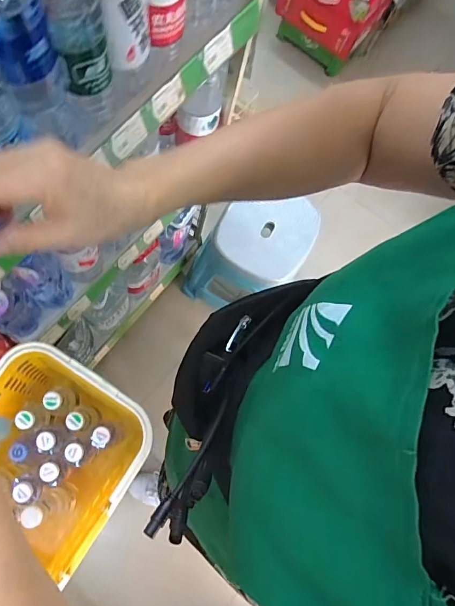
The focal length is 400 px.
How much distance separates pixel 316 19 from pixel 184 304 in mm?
1198

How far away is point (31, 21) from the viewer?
0.347 metres

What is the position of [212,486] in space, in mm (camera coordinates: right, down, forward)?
(-22, 183, 384)

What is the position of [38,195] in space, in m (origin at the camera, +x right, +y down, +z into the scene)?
(-0.125, -0.067, 0.243)

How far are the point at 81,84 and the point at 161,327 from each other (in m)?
1.021

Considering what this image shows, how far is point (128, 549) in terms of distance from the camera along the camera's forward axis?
1.071 meters

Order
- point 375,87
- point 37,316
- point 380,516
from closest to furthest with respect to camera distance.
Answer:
point 380,516 < point 375,87 < point 37,316

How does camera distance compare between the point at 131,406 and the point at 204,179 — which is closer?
the point at 204,179

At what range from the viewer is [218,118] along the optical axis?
0.823 m

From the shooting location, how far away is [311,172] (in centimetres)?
37.8

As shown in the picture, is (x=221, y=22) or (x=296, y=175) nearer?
(x=296, y=175)

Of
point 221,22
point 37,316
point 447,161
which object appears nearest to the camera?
point 447,161

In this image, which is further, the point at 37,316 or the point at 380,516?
the point at 37,316

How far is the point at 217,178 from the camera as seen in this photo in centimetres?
34.1

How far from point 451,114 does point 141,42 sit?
34.1cm

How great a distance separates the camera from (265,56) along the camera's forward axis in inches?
71.77

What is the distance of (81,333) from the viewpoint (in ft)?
3.414

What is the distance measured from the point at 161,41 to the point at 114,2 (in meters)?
0.109

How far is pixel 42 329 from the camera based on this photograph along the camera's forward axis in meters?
0.778

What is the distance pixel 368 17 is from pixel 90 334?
152.1cm

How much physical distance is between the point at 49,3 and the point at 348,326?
1.325 feet

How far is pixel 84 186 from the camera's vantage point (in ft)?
0.840

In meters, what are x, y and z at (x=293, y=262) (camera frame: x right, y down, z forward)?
(0.149, -0.098, 1.156)
